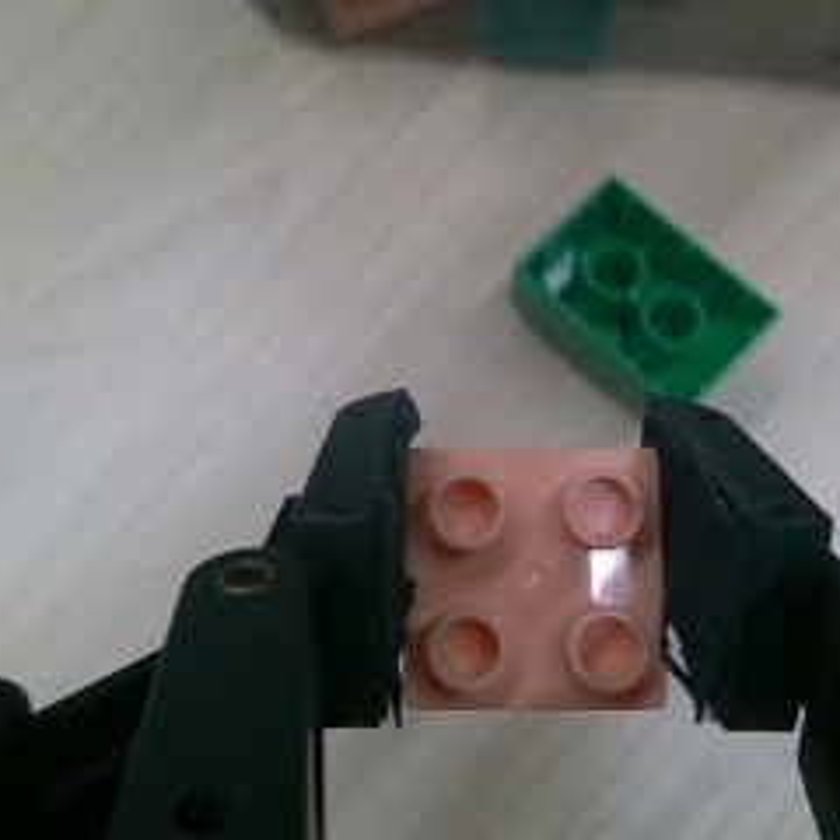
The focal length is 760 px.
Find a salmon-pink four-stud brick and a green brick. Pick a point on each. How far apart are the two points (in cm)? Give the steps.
Salmon-pink four-stud brick: at (537, 586), depth ≈ 9.5 cm
Green brick: at (645, 292), depth ≈ 17.3 cm
Difference in the image plane ≈ 5.9 cm
Depth difference = 17.3 − 9.5 = 7.8 cm
Total distance = √(difference in the image plane² + depth difference²) = √(5.9² + 7.8²) = 9.8 cm
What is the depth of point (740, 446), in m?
0.09
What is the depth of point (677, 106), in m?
0.20
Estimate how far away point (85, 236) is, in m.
0.20
